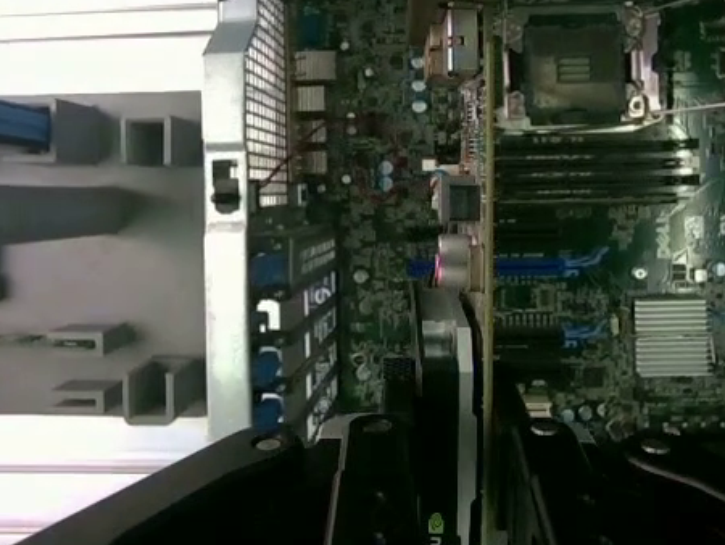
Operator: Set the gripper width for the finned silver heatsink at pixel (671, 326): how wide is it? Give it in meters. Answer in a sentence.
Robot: Measured across, the finned silver heatsink at pixel (671, 326) comes to 0.042 meters.
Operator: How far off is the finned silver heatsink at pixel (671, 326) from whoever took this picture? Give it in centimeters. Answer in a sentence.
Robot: The finned silver heatsink at pixel (671, 326) lies at roughly 36.6 centimeters from the camera.
